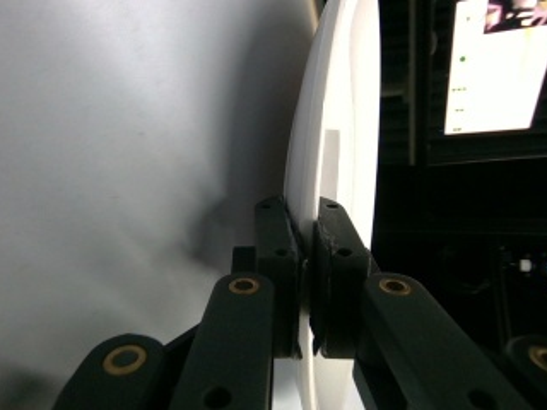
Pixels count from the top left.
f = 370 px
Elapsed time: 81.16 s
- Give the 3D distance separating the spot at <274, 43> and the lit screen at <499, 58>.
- about 149.7cm
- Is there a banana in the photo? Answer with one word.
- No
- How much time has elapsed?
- 81.16 s
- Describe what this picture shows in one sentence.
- A black gripper holds a thin, white, curved object by its edge over a pale grey surface, with a bright screen in the dark background.
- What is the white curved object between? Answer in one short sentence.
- It is between the two black gripper fingers.
